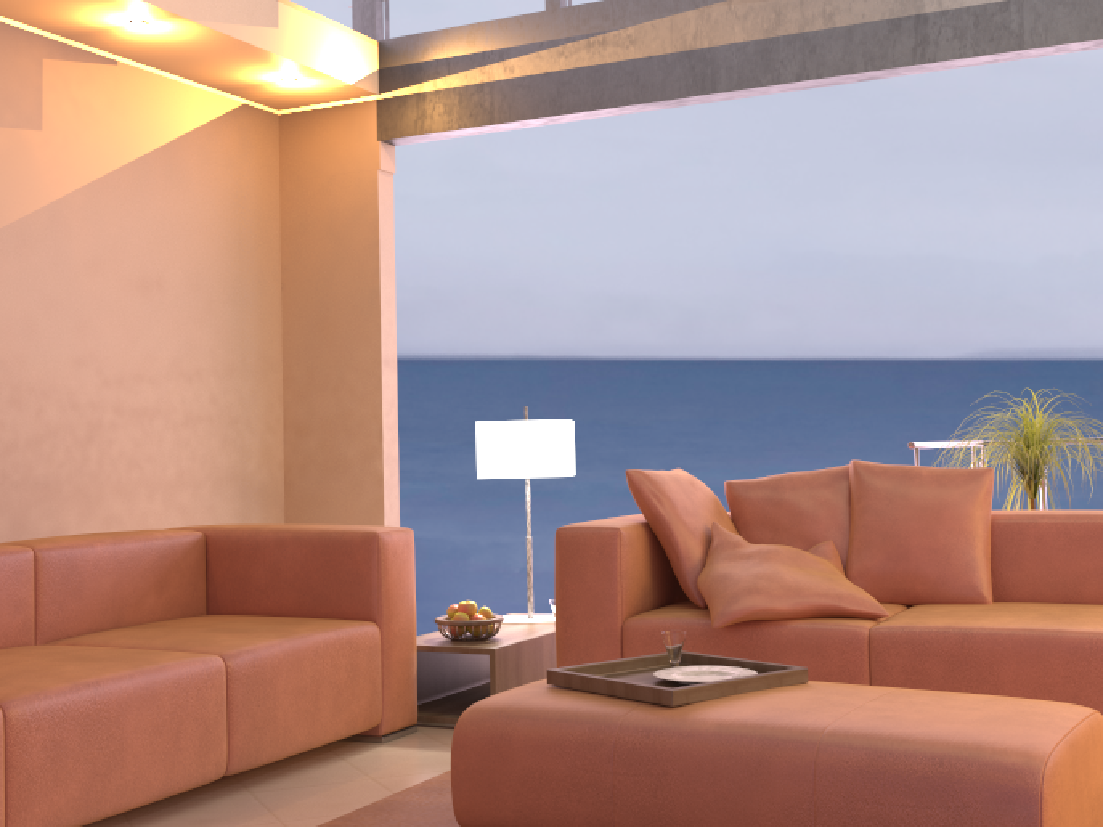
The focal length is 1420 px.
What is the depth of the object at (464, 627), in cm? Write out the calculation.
Endpoints: (435, 622), (503, 622)
Actual span ≈ 23.0 cm
Apparent span = 503 - 435 = 68 px
Depth = focal length * actual span / apparent span = 1420 * 23.0 / 68 = 480.3 cm
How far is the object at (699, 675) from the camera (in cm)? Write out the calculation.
Endpoints: (655, 677), (757, 672)
Actual span ≈ 23.8 cm
Apparent span = sqrt((757 - 655)^2 + (677 - 672)^2) = 102 px
Depth = focal length * actual span / apparent span = 1420 * 23.8 / 102 = 331.3 cm
